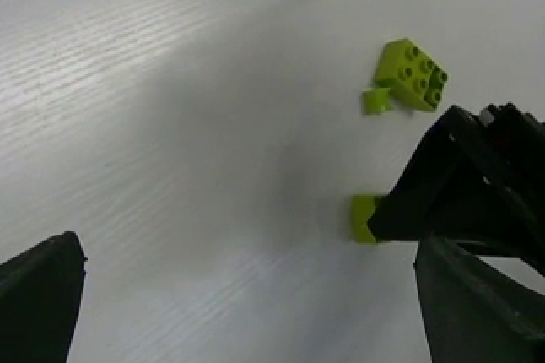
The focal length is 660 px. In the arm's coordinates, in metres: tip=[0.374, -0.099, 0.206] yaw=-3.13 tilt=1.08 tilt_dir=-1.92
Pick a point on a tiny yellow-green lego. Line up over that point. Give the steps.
Tiny yellow-green lego: pixel (407, 68)
Spot straight below the gripper: (27, 245)
Error right in the image ≈ 0.239 m
Error up in the image ≈ 0.115 m
Image right, in the arm's axes = (cos(yaw), sin(yaw)) = (cos(-3.13), sin(-3.13)) = (-1.000, -0.012)
Image up, in the arm's axes = (-sin(yaw), cos(yaw)) = (0.012, -1.000)
Move = error right × image right + error up × image up = 0.239 × (-1.000, -0.012) + 0.115 × (0.012, -1.000) = (-0.238, -0.118) m
New position = tip + move = (0.374, -0.099) + (-0.238, -0.118) = (0.136, -0.217) m
Length of the move = √((-0.238)² + (-0.118)²) = 0.266 m
Lined up already (within 0.02 m)? 0.266 ≥ 0.02, so no
